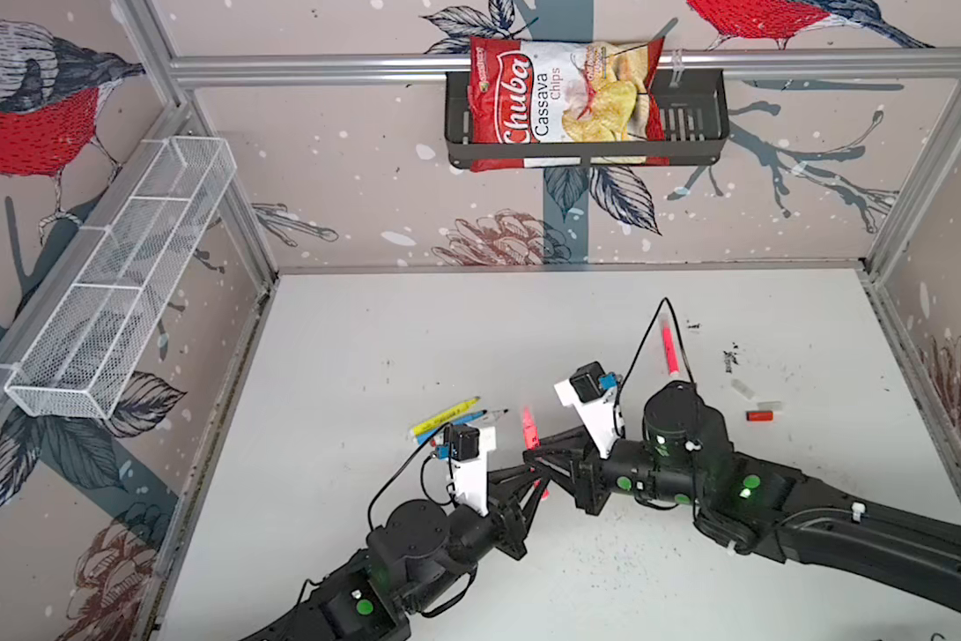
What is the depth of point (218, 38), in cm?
91.5
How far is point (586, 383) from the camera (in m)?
0.64
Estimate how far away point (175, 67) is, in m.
0.93
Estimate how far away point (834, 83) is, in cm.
99.7
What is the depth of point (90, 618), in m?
0.80
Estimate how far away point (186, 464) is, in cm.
101.9
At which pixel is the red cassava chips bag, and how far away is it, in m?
(520, 90), 0.891 m
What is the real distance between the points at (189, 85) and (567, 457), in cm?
79.7
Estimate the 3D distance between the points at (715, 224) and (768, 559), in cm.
75.7
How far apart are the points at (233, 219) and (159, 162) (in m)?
0.27
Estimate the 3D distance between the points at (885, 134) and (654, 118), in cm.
44.1
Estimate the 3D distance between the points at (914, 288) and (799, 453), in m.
0.42
